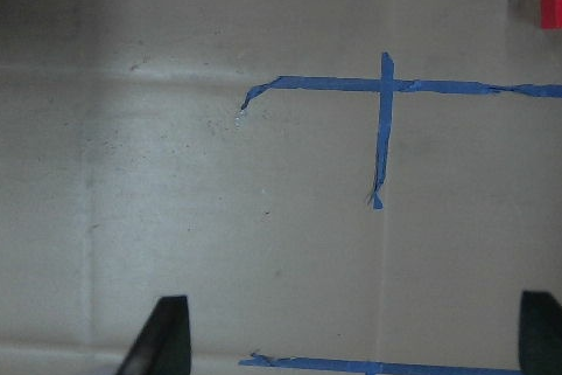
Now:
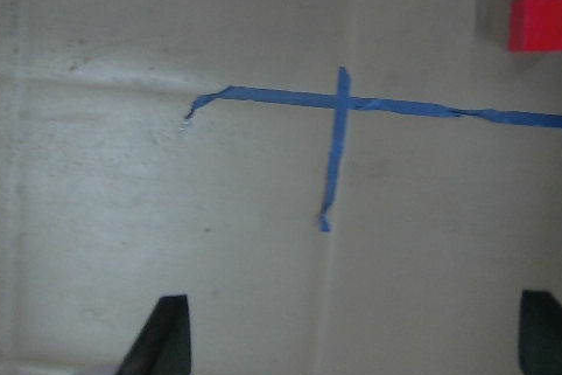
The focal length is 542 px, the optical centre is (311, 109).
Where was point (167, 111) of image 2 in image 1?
[223, 103]
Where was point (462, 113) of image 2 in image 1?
[501, 90]
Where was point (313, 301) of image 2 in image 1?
[368, 276]
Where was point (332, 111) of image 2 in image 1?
[378, 94]
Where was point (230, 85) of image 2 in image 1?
[280, 75]
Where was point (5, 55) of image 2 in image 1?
[71, 60]
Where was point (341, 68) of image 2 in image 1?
[383, 53]
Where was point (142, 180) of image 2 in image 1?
[203, 169]
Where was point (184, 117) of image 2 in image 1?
[239, 107]
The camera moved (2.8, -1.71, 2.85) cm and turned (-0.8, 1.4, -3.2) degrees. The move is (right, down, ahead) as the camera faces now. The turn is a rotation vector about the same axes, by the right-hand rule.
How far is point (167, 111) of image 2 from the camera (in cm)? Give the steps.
In image 1: (223, 103)
Lens distortion: small
Corrected for the turn = (223, 103) rotated by (0.8, -1.4, 3.2) degrees = (210, 90)
Parallax in x = 210 - 167 = 43 px
Pixels from centre = 210 - 311 = -101 px
Depth = (focal length * move right - pixels from centre * move ahead) / parallax = (542 * 2.8 - (-101) * 2.85) / 43 = (1517.6 - (-287.85)) / 43 = 1805.45 / 43 = 42.0 cm
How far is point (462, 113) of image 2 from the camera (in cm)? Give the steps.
In image 1: (501, 90)
Lens distortion: small
Corrected for the turn = (501, 90) rotated by (0.8, -1.4, 3.2) degrees = (487, 93)
Parallax in x = 487 - 462 = 25 px
Pixels from centre = 487 - 311 = 176 px
Depth = (focal length * move right - pixels from centre * move ahead) / parallax = (542 * 2.8 - 176 * 2.85) / 25 = (1517.6 - 501.6) / 25 = 1016 / 25 = 40.6 cm
